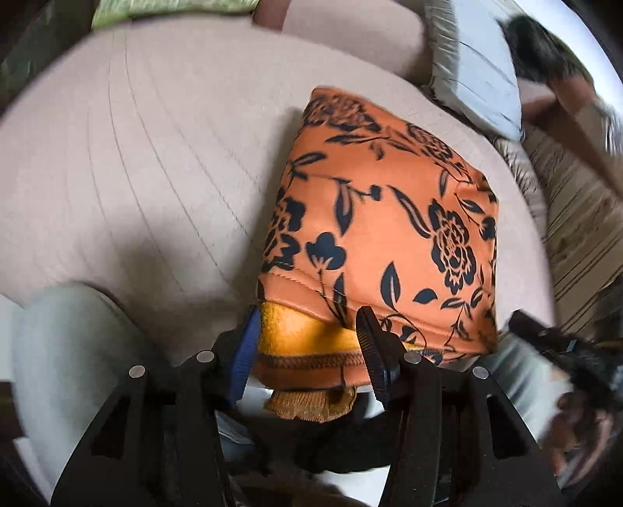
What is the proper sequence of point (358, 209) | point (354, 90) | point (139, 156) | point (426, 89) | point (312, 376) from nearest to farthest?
point (312, 376)
point (358, 209)
point (139, 156)
point (354, 90)
point (426, 89)

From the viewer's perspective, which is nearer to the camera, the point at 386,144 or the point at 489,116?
the point at 386,144

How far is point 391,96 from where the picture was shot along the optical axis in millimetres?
407

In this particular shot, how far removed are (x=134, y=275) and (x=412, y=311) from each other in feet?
0.722

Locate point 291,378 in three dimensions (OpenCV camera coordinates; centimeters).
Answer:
(-0.8, 6.4, 11.3)

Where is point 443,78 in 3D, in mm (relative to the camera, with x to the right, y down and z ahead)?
(343, -445, 411)

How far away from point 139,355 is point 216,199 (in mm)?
147

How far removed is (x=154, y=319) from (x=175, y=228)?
0.078 metres

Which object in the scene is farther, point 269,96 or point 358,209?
point 269,96

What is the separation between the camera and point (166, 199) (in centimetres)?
18.8

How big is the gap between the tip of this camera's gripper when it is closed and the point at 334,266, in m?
0.034

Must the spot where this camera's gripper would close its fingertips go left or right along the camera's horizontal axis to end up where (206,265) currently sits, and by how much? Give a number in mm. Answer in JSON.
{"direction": "left", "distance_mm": 81}

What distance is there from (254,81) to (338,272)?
32.6cm

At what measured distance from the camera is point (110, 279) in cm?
14.9

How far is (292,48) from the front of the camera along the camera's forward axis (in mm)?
394

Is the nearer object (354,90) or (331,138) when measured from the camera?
(331,138)

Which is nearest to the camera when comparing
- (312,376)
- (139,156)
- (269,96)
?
(312,376)

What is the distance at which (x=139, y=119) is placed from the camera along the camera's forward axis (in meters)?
0.209

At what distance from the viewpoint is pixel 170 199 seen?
0.190 metres

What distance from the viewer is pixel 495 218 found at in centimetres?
20.2

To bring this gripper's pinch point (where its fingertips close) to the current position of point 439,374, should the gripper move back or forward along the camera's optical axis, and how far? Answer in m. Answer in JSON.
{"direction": "back", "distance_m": 0.065}

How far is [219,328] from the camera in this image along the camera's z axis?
16.7cm

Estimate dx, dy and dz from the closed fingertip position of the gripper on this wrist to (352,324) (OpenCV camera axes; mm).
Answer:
(26, 5, 1)

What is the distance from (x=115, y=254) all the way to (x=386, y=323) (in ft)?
0.728

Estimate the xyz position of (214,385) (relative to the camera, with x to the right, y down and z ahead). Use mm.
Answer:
(-31, 43, 67)

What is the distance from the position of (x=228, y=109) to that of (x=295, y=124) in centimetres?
8.9

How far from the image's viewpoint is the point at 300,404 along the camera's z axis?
0.398ft
